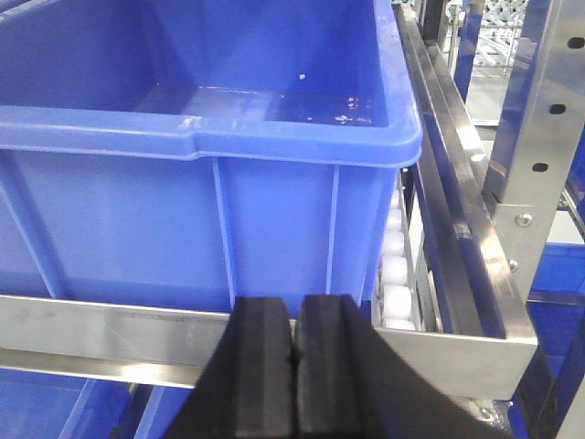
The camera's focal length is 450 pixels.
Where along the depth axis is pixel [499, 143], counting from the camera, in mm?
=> 411
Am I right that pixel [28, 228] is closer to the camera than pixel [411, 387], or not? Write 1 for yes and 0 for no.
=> 0
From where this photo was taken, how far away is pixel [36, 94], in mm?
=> 430
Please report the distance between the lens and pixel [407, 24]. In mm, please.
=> 986
